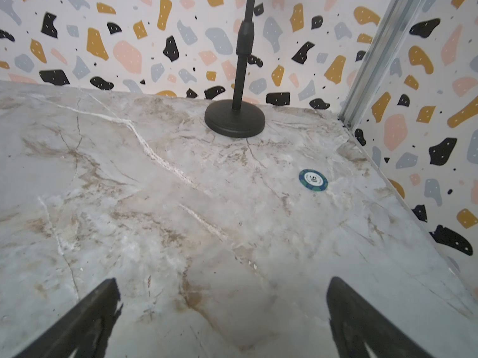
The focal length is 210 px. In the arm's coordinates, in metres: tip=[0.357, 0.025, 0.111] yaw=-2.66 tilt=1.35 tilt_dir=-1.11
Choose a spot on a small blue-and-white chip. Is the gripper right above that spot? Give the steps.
Small blue-and-white chip: at (313, 179)
Where the gripper would land: (209, 352)
Offset right in the image ≈ 0.143 m
Offset up in the image ≈ 0.188 m
Image right, in the arm's axes = (cos(yaw), sin(yaw)) = (cos(-2.66), sin(-2.66)) = (-0.886, -0.463)
Image up, in the arm's axes = (-sin(yaw), cos(yaw)) = (0.463, -0.886)
Move = offset right * image right + offset up * image up = 0.143 * (-0.886, -0.463) + 0.188 * (0.463, -0.886) = (-0.040, -0.233) m
Target = tip + move = (0.357, 0.025) + (-0.040, -0.233) = (0.317, -0.208) m
Length of the move = sqrt((-0.040)^2 + (-0.233)^2) = 0.236 m
Lined up (within 0.02 m)? 0.236 >= 0.02, so no
